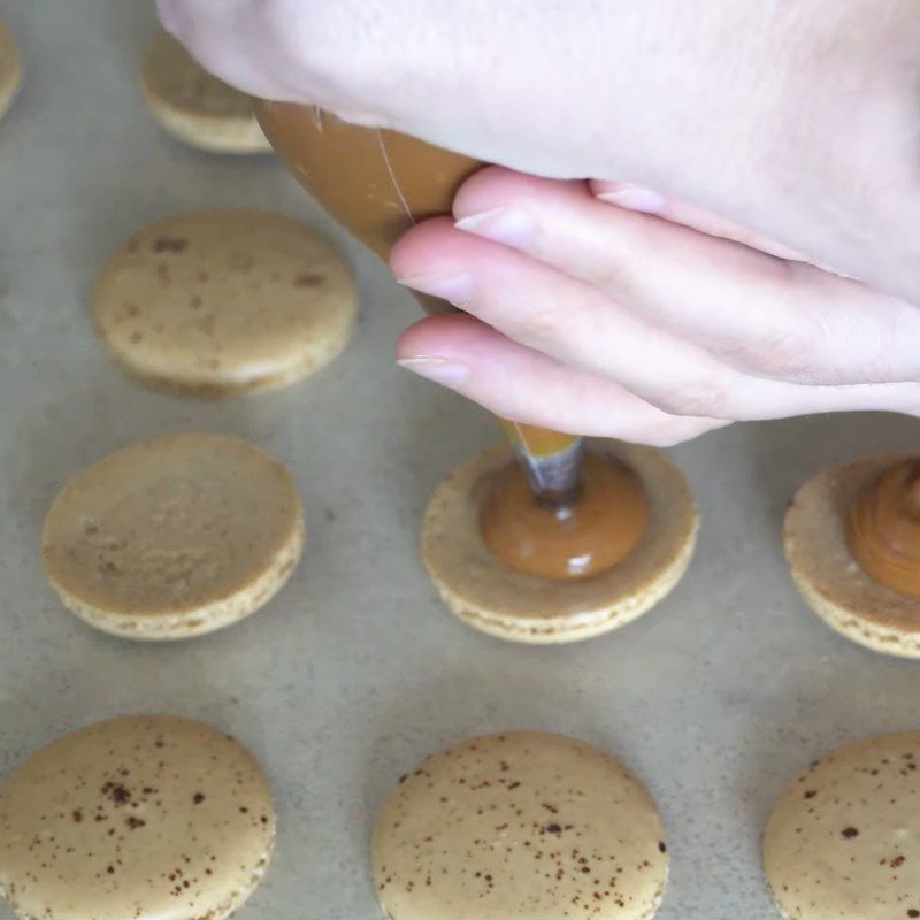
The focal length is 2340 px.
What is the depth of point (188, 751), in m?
0.326
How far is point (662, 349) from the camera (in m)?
0.288
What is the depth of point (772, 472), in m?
0.362
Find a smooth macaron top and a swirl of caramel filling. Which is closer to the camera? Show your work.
Smooth macaron top: pixel (225, 301), depth: about 38.1 cm
Swirl of caramel filling: pixel (567, 528), depth: about 34.3 cm
Compare the depths: 34.3 < 38.1
Closer to the camera: swirl of caramel filling
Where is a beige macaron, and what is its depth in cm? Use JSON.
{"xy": [549, 596], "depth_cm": 34.1}
